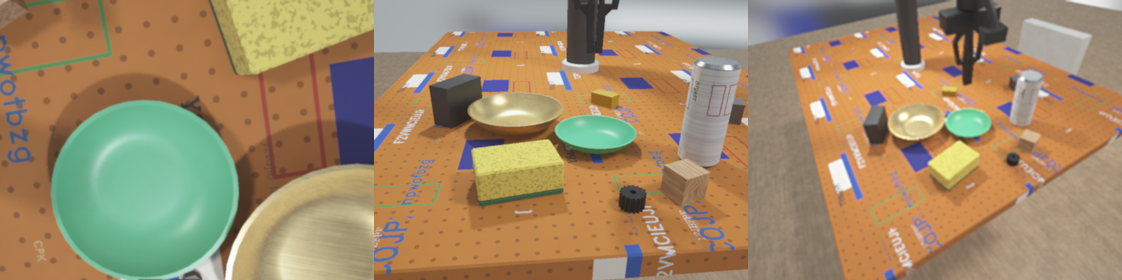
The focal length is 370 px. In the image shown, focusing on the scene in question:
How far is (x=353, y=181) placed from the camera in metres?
0.25

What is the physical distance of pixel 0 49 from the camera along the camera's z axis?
226 millimetres

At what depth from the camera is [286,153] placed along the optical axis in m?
0.26

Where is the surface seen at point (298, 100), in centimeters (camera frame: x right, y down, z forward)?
(7.1, -2.6, 25.3)

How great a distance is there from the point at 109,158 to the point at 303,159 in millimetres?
129

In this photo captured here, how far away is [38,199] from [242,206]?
139 mm

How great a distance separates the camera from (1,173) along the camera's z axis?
0.781 ft

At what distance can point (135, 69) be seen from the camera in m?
0.24

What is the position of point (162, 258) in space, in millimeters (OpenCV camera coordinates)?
(-16, 77, 246)

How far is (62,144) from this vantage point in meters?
0.24

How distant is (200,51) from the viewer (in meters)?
0.24

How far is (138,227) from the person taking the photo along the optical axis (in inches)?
9.85

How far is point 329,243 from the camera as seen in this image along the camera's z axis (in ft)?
0.88

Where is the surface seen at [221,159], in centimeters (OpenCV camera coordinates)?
(2.1, 1.2, 23.4)
